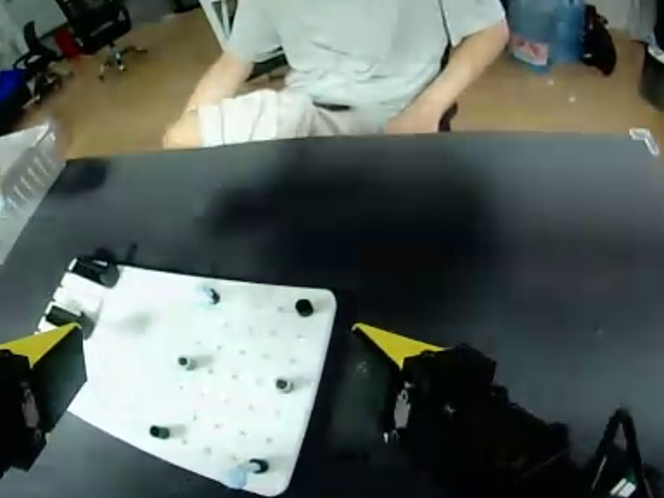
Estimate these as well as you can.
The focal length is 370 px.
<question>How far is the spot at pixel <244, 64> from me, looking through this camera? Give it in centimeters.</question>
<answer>66.0cm.</answer>
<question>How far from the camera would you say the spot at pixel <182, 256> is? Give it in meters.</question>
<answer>0.335m.</answer>
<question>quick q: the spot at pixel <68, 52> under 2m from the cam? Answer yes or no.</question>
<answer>No.</answer>
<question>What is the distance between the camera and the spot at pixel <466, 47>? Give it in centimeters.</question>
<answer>58.2cm.</answer>
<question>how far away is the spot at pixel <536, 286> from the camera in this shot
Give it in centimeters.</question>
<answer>26.2cm.</answer>
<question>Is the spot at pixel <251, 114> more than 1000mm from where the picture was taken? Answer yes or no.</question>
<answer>No.</answer>
